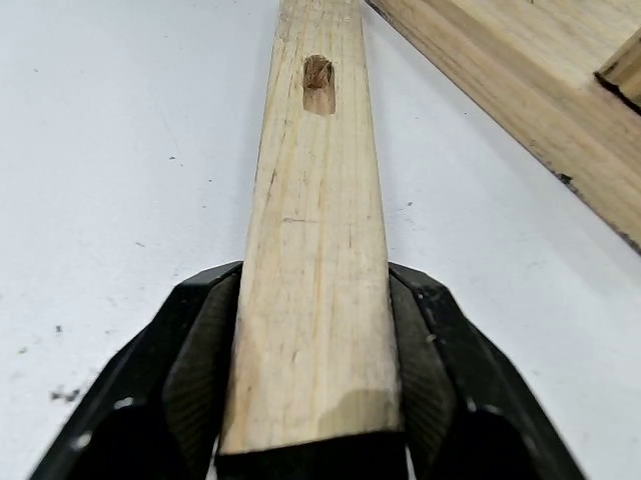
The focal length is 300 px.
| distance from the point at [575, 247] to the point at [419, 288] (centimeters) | 8 |
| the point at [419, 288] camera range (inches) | 3 |
